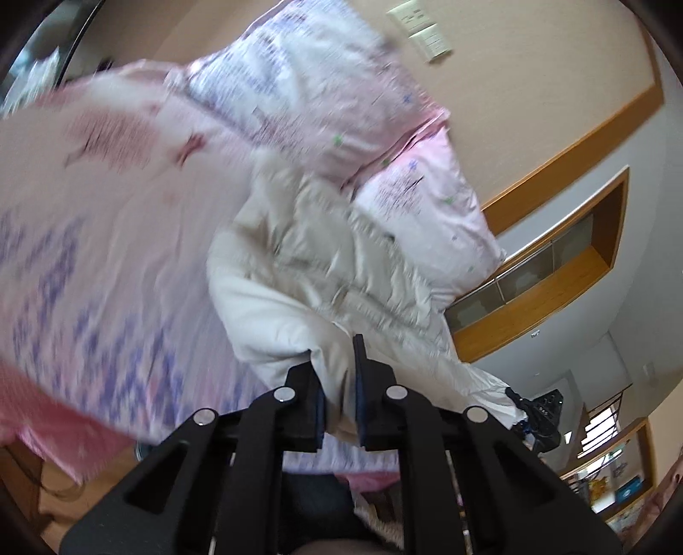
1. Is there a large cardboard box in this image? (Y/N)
N
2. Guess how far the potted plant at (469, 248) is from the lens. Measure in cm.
not in view
3. Pick the farther one: the spot at pixel (245, 430) or the pillows at (324, 85).
the pillows at (324, 85)
4. How far away from the viewer does the spot at pixel (191, 168) sit (cm)?
roughly 26 cm
